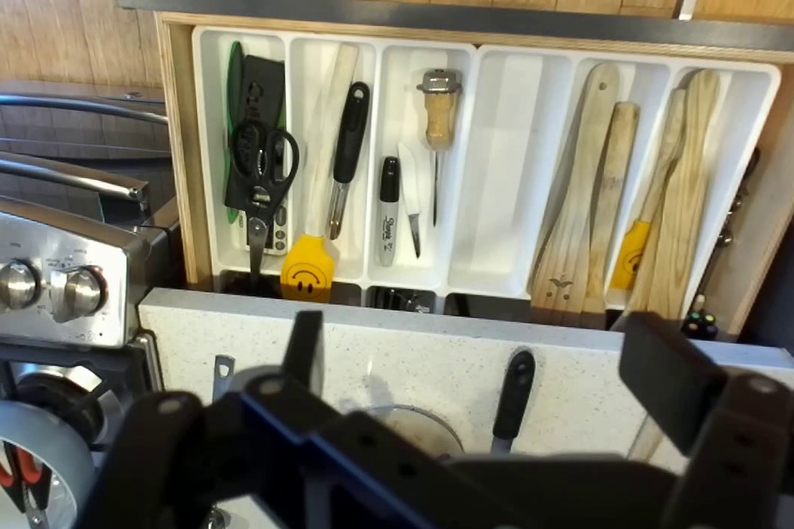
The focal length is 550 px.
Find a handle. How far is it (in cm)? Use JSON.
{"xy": [356, 103], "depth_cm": 59.8}
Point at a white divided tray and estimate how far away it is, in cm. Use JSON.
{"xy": [508, 157], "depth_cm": 63.0}
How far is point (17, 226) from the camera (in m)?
0.565
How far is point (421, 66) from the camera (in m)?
0.583
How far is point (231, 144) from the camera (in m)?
0.624
